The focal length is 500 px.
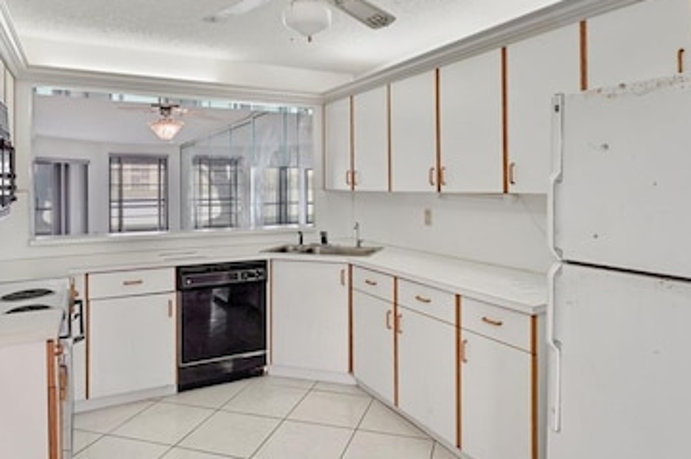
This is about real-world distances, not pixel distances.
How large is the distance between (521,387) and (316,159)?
8.97ft

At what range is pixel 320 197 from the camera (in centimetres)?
449

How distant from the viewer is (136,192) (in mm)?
4194

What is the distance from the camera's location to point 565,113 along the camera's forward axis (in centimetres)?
172

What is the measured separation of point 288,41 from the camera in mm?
3462

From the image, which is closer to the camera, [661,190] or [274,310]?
[661,190]

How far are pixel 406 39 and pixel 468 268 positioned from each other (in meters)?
1.65

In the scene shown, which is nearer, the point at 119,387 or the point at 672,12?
the point at 672,12

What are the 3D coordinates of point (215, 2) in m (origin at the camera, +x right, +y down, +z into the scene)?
(-0.72, -1.26, 2.68)

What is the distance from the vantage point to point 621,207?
5.11 ft

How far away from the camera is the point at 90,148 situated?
3.89m

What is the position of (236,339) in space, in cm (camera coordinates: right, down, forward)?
(-77, 76, 366)

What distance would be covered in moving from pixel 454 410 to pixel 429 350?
1.03 feet

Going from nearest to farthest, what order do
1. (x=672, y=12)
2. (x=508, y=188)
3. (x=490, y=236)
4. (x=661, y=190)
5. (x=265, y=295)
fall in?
(x=661, y=190) → (x=672, y=12) → (x=508, y=188) → (x=490, y=236) → (x=265, y=295)

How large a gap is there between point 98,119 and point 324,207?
6.42ft

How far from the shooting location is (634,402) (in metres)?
1.57

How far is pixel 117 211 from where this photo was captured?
4.07m

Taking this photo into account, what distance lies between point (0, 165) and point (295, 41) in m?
2.03

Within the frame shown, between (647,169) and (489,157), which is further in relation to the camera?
(489,157)

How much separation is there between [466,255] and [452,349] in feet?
2.88

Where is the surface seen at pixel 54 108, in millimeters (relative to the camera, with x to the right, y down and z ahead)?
(-2055, -873, 3511)

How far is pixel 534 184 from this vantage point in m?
2.43

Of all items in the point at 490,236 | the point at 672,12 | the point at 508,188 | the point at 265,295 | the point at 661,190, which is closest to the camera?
the point at 661,190
